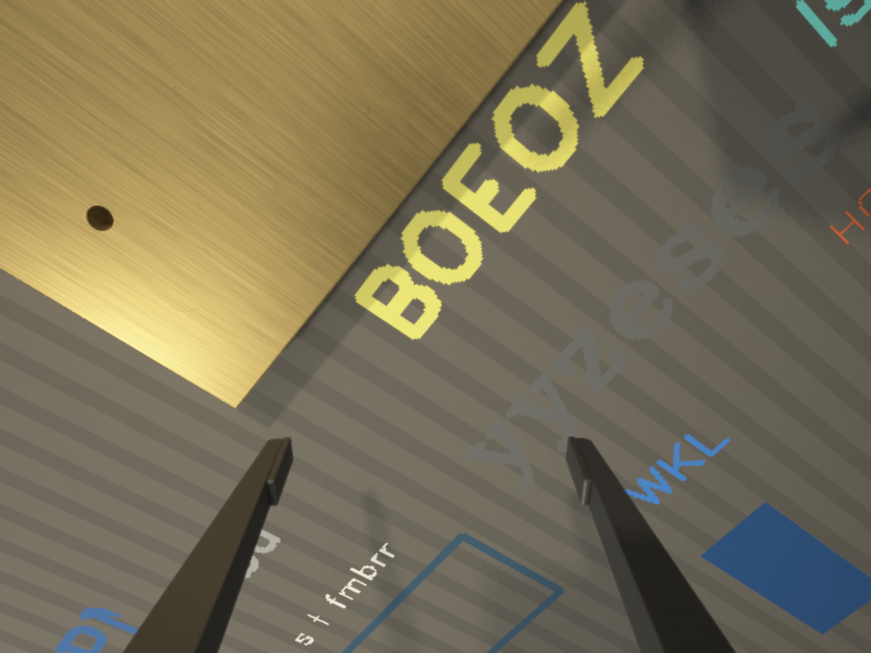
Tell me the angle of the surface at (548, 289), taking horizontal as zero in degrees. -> 0°
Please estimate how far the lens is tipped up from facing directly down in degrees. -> 25°
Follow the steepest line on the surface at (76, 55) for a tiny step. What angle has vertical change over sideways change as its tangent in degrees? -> 0°
